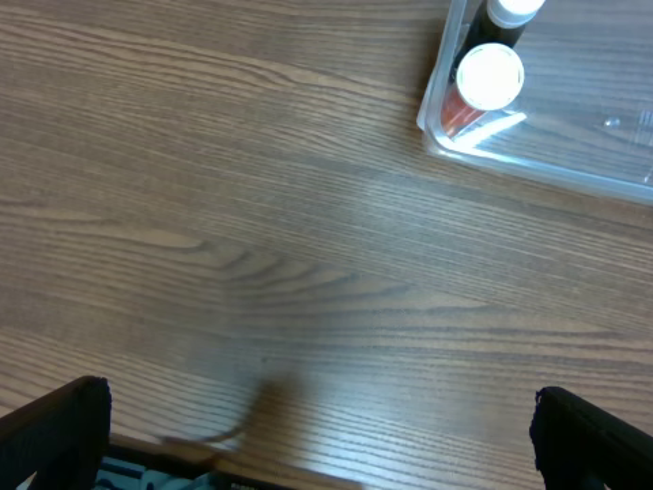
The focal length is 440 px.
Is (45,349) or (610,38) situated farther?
(45,349)

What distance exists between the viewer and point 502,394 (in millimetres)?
385

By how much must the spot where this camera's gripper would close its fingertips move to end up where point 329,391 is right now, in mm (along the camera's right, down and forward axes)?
(5, 96, 296)

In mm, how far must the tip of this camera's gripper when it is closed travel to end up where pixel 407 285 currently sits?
295

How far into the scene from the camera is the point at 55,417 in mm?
76

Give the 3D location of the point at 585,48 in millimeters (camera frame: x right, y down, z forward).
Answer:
(211, -160, 360)

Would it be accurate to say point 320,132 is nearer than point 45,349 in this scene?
Yes

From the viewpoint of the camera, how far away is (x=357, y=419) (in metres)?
0.392

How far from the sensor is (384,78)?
0.370 m

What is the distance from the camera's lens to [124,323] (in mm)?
396

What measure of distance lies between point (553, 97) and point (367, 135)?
15.5 cm

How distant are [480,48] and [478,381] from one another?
10.81 inches

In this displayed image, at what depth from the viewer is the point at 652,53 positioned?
1.175 ft

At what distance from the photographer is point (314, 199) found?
0.380 m

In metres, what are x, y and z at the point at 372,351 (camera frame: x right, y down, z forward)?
(0.040, 0.093, 0.387)

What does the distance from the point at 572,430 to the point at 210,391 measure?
1.190 ft

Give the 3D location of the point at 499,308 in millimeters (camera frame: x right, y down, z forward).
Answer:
(148, 54, 379)

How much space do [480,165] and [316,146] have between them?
13.9cm

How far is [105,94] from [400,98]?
10.07 inches

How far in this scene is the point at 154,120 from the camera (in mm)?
382

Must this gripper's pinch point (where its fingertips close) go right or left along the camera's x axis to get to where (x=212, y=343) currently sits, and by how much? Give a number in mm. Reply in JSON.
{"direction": "left", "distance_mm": 99}

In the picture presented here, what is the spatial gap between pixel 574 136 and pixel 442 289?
0.166 m

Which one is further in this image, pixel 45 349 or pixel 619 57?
pixel 45 349

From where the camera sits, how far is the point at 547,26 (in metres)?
0.361

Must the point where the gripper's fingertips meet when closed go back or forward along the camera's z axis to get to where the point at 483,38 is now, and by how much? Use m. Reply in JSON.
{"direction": "forward", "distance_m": 0.192}
